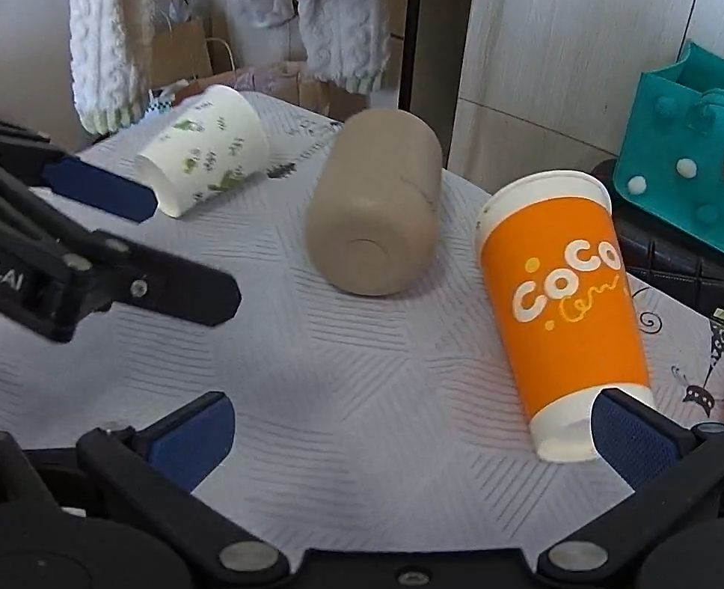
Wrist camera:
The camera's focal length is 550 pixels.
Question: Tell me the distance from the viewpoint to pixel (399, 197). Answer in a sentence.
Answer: Pixel (399, 197) is at a depth of 28.8 centimeters.

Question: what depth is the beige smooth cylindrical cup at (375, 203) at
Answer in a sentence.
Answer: The beige smooth cylindrical cup at (375, 203) is at a depth of 28.5 centimeters.

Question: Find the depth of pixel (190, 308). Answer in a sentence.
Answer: The depth of pixel (190, 308) is 16.6 centimeters.

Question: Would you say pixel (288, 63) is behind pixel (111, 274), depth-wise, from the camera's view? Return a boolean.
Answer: True

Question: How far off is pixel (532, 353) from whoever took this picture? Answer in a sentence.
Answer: Pixel (532, 353) sits 25.0 centimeters from the camera.

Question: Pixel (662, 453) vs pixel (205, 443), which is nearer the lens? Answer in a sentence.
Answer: Of pixel (662, 453) and pixel (205, 443), the shallower in depth is pixel (662, 453).

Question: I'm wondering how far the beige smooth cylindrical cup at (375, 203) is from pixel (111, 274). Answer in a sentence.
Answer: Between pixel (111, 274) and the beige smooth cylindrical cup at (375, 203), the distance is 17.1 centimeters.

